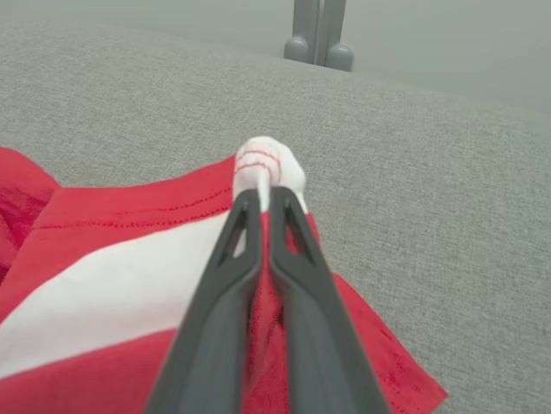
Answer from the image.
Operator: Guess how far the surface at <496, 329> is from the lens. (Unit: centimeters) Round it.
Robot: 21
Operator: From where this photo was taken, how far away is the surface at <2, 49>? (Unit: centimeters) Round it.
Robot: 36
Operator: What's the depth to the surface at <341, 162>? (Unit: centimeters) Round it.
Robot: 28
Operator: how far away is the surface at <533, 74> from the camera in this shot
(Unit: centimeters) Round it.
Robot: 58
